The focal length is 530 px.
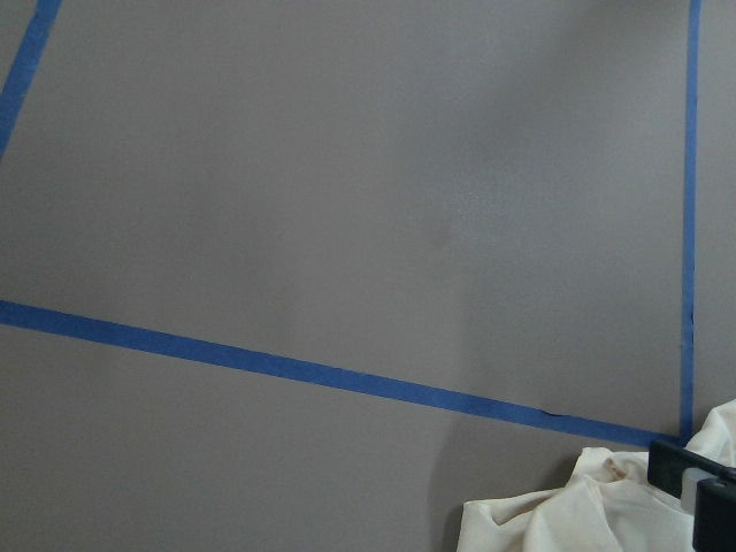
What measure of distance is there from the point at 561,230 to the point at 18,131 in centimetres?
29.0

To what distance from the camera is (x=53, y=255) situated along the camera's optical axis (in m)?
0.239

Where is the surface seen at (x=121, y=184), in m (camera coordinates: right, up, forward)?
(-0.117, 0.045, 0.253)

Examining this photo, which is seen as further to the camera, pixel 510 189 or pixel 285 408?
pixel 510 189

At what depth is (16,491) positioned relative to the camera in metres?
0.220

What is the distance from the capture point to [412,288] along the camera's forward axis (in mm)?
288

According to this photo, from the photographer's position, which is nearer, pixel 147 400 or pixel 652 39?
pixel 147 400

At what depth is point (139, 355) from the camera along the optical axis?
24.2cm

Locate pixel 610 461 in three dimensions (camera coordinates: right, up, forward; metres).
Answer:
(0.130, -0.098, 0.288)

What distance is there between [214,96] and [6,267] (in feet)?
0.414

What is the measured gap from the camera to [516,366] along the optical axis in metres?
0.298

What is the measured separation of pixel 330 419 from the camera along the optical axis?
263mm

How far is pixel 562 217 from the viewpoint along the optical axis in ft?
1.065

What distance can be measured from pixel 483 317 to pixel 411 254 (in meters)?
0.054

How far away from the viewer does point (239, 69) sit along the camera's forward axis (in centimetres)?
28.2

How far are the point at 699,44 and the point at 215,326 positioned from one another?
394 mm

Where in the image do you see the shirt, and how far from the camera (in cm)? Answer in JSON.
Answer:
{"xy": [575, 513], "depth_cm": 26.9}

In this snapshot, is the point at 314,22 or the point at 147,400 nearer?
the point at 147,400
